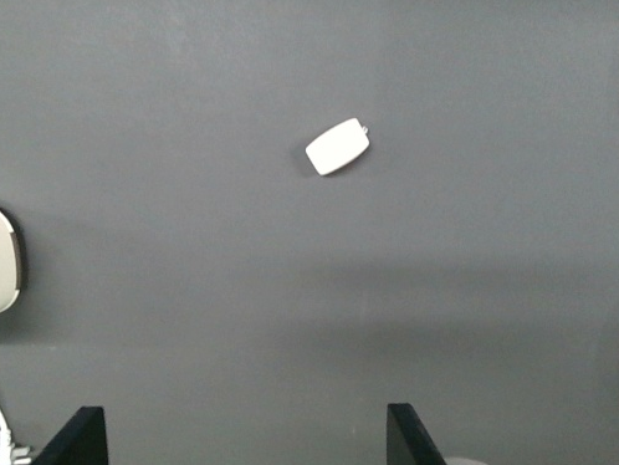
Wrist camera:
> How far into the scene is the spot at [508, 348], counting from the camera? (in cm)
57.6 centimeters.
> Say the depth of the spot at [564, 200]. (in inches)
21.3 inches.
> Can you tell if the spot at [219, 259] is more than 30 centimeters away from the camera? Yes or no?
Yes.
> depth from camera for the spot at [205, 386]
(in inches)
22.8 inches.
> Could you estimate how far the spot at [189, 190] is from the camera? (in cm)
53.1 centimeters.
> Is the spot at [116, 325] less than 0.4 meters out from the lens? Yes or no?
No.
